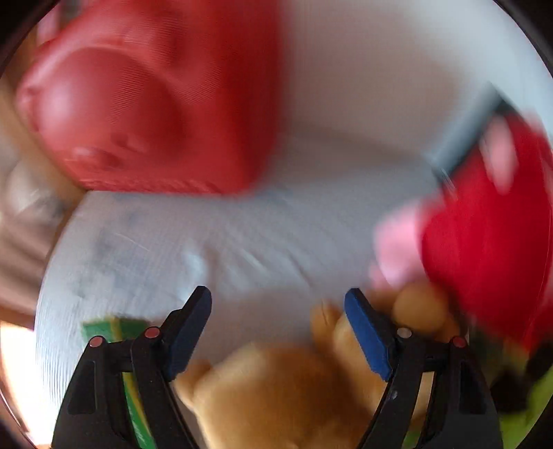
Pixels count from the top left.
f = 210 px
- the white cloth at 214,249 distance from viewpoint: 195 mm
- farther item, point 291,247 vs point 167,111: point 291,247
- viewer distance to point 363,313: 85 mm
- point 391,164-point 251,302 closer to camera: point 251,302
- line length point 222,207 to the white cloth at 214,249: 45 mm
